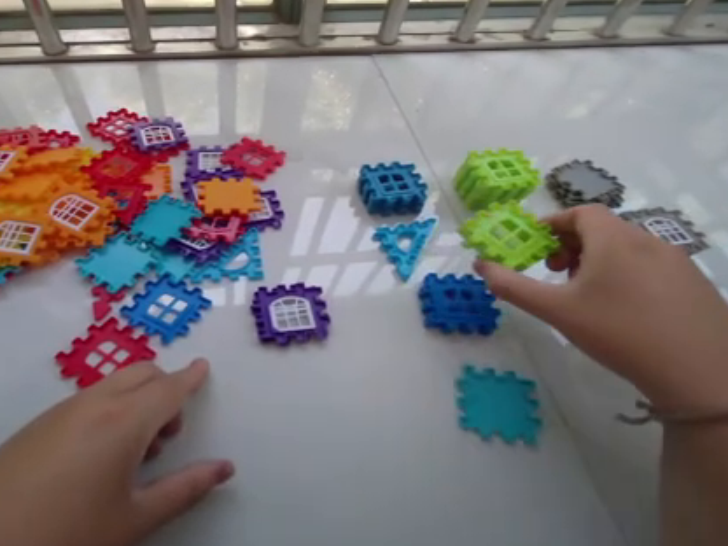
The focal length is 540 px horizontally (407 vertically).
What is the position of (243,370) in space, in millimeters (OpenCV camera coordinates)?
(-83, 82, 402)

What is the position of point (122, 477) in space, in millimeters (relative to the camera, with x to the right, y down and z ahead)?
(-114, 120, 287)

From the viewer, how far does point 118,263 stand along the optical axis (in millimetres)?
413

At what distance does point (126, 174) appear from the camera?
44.5cm

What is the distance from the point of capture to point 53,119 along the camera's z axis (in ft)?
1.939

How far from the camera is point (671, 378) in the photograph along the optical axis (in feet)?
1.053

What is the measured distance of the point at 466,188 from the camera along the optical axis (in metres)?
0.488

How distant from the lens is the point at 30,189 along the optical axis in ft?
1.287

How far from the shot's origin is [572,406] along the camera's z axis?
1.436 feet

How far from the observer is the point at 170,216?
1.410ft

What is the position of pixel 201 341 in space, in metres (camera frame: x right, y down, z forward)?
(-0.115, 0.061, 0.406)

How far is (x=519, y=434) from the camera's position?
420mm
